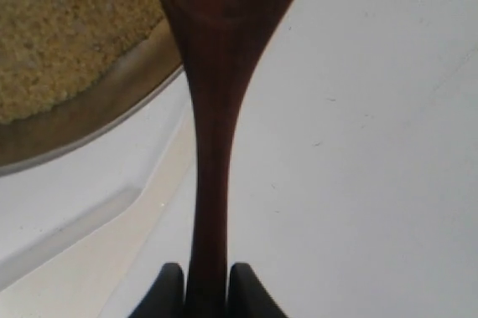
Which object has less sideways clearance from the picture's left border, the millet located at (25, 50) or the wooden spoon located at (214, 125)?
The millet
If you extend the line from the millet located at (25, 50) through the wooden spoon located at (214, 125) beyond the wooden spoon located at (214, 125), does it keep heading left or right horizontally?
Right
